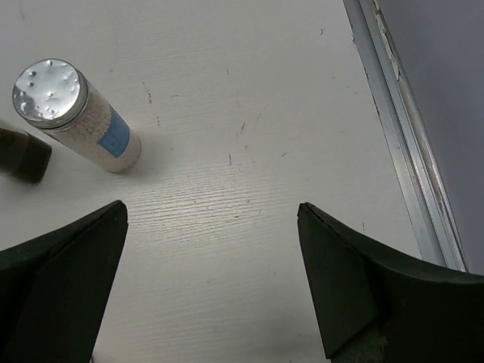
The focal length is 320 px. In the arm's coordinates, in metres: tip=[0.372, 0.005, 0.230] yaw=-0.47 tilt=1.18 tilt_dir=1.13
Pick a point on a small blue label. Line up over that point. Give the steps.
Small blue label: pixel (114, 141)
Going straight down, the gripper lands at: (233, 244)
Offset right in the image ≈ -0.116 m
Offset up in the image ≈ 0.095 m
Image right, in the arm's axes = (cos(yaw), sin(yaw)) = (cos(-0.47), sin(-0.47)) = (0.892, -0.453)
Image up, in the arm's axes = (-sin(yaw), cos(yaw)) = (0.453, 0.892)
Move = offset right × image right + offset up × image up = -0.116 × (0.892, -0.453) + 0.095 × (0.453, 0.892) = (-0.060, 0.137) m
New position = tip + move = (0.372, 0.005) + (-0.060, 0.137) = (0.312, 0.142) m
Distance to move = √((-0.060)² + 0.137²) = 0.150 m
Lined up to begin with (within 0.02 m)? 0.150 ≥ 0.02, so no
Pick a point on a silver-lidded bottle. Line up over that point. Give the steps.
Silver-lidded bottle: pixel (55, 98)
Going straight down, the gripper lands at: (233, 244)
Offset right in the image ≈ -0.132 m
Offset up in the image ≈ 0.099 m
Image right, in the arm's axes = (cos(yaw), sin(yaw)) = (cos(-0.47), sin(-0.47)) = (0.892, -0.453)
Image up, in the arm's axes = (-sin(yaw), cos(yaw)) = (0.453, 0.892)
Move = offset right × image right + offset up × image up = -0.132 × (0.892, -0.453) + 0.099 × (0.453, 0.892) = (-0.073, 0.148) m
New position = tip + move = (0.372, 0.005) + (-0.073, 0.148) = (0.299, 0.153) m
Distance to move = √((-0.073)² + 0.148²) = 0.165 m
Lined up to begin with (within 0.02 m)? 0.165 ≥ 0.02, so no
